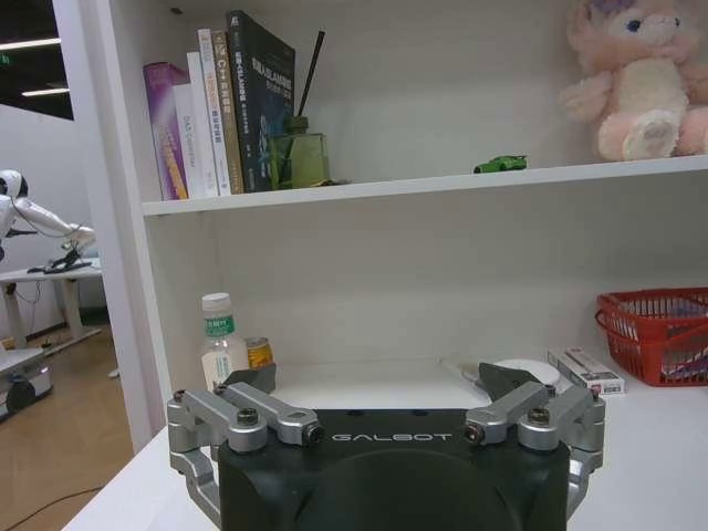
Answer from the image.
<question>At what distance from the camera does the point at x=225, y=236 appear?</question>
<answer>86.6 centimetres or so.</answer>
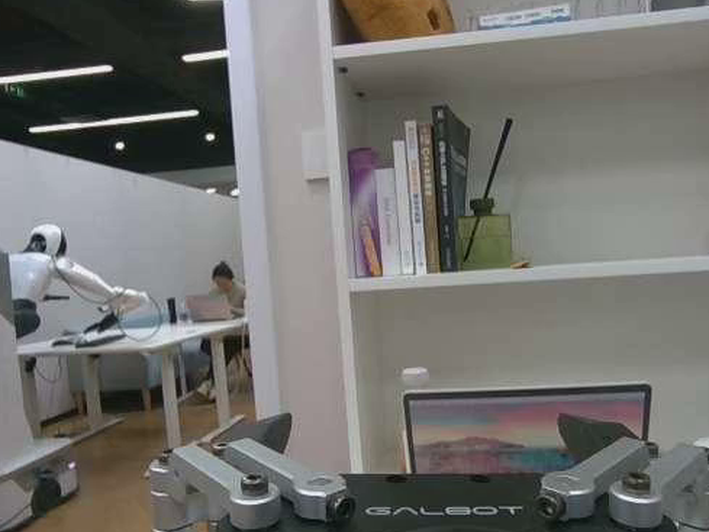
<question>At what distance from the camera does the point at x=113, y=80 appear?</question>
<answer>682.8 centimetres or so.</answer>
